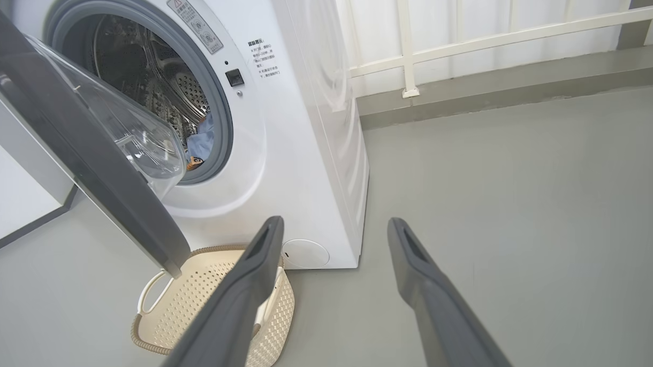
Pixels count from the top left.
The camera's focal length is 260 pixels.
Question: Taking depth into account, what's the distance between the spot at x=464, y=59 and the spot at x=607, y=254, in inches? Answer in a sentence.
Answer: The distance from the spot at x=464, y=59 to the spot at x=607, y=254 is 34.4 inches.

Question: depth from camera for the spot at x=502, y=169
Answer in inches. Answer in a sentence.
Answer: The depth of the spot at x=502, y=169 is 27.9 inches.

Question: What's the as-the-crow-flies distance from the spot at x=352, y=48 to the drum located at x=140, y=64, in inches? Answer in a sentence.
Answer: A string stretched from the spot at x=352, y=48 to the drum located at x=140, y=64 would measure 29.4 inches.

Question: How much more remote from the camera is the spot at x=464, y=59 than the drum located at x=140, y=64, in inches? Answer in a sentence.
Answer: From the camera, the spot at x=464, y=59 is more distant than the drum located at x=140, y=64 by 18.8 inches.

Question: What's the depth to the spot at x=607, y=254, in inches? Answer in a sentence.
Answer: As far as I can tell, the spot at x=607, y=254 is 17.7 inches from the camera.

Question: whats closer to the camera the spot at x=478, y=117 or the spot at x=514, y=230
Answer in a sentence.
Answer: Of the spot at x=478, y=117 and the spot at x=514, y=230, nearest the camera position is the spot at x=514, y=230.

